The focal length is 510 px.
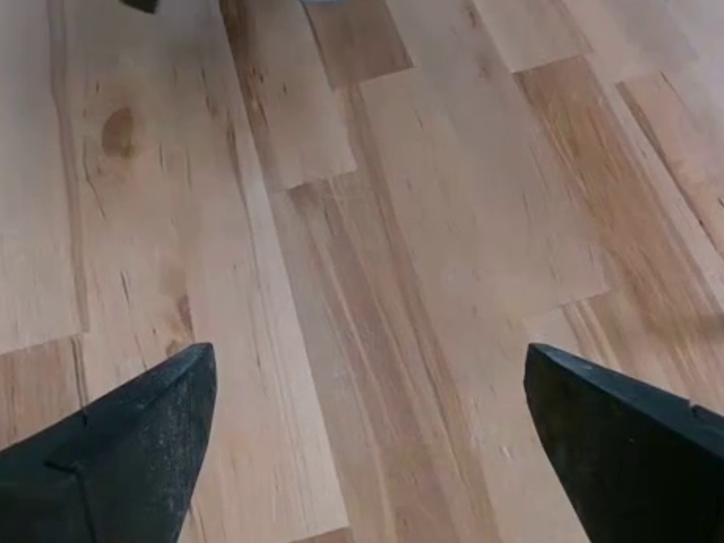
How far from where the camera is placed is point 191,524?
0.604 feet

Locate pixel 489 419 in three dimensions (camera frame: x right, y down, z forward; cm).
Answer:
(4.8, 5.6, 19.7)

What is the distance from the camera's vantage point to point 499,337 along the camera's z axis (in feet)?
0.69

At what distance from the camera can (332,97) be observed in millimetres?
255

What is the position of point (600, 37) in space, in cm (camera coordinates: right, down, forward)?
(11.9, -11.8, 26.5)

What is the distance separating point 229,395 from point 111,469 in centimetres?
14.4

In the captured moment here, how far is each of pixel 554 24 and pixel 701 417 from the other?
0.813 ft

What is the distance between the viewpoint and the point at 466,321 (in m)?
0.21

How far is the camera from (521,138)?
0.24 meters

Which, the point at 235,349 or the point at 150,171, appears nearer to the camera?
the point at 235,349

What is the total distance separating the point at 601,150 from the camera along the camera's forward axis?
0.24 m

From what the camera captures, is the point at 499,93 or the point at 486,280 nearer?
the point at 486,280

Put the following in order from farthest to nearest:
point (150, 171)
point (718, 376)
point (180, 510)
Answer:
point (150, 171)
point (718, 376)
point (180, 510)

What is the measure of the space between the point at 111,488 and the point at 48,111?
260mm

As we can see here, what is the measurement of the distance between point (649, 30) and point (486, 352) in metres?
0.19

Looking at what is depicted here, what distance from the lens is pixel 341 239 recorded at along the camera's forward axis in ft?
0.74

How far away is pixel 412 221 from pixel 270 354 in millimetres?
84

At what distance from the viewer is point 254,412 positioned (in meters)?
0.20

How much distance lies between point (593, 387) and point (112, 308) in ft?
0.64

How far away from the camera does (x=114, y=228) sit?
0.23 meters

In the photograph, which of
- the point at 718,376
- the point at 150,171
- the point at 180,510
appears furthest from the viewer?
the point at 150,171

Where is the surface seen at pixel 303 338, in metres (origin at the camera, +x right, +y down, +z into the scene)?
(-0.024, 0.028, 0.210)

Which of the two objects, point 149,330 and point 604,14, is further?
point 604,14
